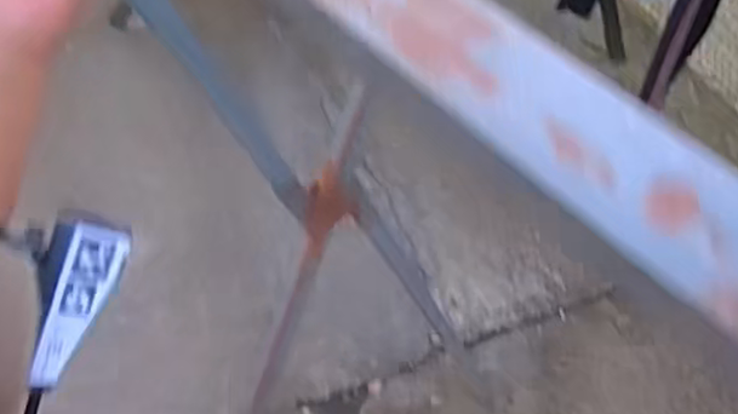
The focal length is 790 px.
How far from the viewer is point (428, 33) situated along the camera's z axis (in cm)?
17.0

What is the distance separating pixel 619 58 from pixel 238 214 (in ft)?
3.840

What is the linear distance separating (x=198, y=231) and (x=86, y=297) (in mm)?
1474

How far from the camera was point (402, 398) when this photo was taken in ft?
5.257

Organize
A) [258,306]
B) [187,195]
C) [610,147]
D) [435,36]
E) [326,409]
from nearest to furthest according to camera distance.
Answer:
[610,147] < [435,36] < [326,409] < [258,306] < [187,195]

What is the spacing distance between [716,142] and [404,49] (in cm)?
215.1

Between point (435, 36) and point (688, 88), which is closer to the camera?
point (435, 36)

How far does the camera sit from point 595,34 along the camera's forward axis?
233.3 centimetres

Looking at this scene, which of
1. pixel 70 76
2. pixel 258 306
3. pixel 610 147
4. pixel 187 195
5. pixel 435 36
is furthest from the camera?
pixel 70 76

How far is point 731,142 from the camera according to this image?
208.9cm

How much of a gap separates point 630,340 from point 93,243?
5.128 feet

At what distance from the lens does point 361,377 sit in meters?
1.634

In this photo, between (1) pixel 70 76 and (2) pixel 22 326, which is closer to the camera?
(2) pixel 22 326

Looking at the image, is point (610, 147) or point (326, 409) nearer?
point (610, 147)

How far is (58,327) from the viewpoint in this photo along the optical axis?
0.304 metres

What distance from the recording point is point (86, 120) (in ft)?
7.160

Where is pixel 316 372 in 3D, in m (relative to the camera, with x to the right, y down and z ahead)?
(-0.108, 0.344, 1.634)

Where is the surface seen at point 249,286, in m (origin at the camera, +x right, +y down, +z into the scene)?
(-0.265, 0.176, 1.746)

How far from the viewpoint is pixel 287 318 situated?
1722 millimetres

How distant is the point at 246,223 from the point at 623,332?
86.8 cm

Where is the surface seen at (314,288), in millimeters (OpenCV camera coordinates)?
(-122, 183, 1763)

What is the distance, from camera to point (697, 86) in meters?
2.233

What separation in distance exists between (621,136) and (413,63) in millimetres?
46
